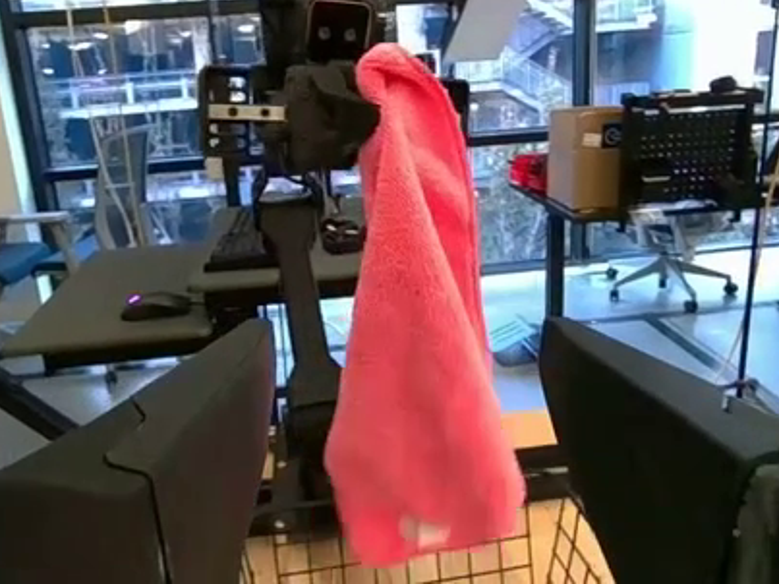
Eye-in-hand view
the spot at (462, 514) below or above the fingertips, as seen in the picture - Below
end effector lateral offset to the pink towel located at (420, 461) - Right 1 inch
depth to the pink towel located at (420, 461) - 13 inches
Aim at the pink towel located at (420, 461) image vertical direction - Down
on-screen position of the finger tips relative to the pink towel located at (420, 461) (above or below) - Above
